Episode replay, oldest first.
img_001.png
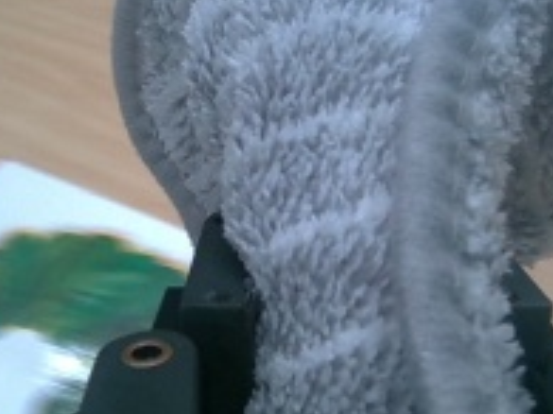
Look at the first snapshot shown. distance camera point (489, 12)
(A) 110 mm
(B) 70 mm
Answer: (B) 70 mm
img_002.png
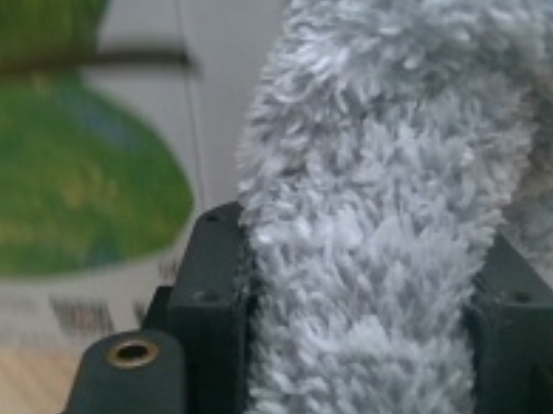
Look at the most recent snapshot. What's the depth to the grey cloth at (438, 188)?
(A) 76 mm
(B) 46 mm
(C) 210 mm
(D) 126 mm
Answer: (A) 76 mm
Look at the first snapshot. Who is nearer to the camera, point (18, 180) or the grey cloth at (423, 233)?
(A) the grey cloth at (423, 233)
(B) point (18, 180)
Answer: (A) the grey cloth at (423, 233)
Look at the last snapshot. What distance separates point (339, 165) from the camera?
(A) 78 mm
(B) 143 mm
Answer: (A) 78 mm
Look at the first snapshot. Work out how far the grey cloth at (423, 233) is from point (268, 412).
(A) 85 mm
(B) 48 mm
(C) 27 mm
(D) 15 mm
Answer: (C) 27 mm
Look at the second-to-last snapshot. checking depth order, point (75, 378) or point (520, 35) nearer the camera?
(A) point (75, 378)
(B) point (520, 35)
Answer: (B) point (520, 35)
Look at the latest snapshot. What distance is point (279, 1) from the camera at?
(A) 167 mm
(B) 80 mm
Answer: (B) 80 mm
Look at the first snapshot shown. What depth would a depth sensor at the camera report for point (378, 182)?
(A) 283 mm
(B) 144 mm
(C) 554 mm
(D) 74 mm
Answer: (D) 74 mm
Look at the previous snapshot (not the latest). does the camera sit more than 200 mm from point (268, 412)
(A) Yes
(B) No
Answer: (B) No
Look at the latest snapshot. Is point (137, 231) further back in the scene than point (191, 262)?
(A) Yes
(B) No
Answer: (A) Yes
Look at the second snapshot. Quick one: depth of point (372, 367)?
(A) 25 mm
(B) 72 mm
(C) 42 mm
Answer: (B) 72 mm
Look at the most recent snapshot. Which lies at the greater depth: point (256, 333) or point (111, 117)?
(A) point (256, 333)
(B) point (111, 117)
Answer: (B) point (111, 117)
